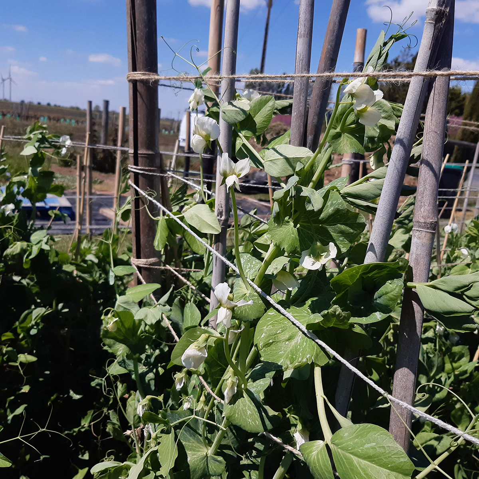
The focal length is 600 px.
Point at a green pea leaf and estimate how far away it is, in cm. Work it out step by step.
Pixel: (287, 339)
Opposite edges: (257, 324), (328, 359)
Apparent span = √((328 − 257)² + (359 − 324)²) = 79 px
Physical span ≈ 7.6 cm
Depth = focal length × physical span / apparent span = 600 × 7.6 / 79 = 57.7 cm
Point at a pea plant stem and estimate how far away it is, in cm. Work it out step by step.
Pixel: (238, 241)
Opposite edges: (231, 187), (248, 290)
Apparent span = √((248 − 231)² + (290 − 187)²) = 104 px
Physical span ≈ 10.7 cm
Depth = focal length × physical span / apparent span = 600 × 10.7 / 104 = 61.7 cm
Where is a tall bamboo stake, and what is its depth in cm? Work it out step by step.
Pixel: (348, 157)
Opposite edges: (349, 183), (361, 28)
Apparent span = √((361 − 349)² + (183 − 28)²) = 155 px
Physical span ≈ 28.4 cm
Depth = focal length × physical span / apparent span = 600 × 28.4 / 155 = 109.9 cm
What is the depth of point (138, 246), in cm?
91.1
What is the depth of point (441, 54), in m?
0.581
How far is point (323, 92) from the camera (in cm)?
70.0
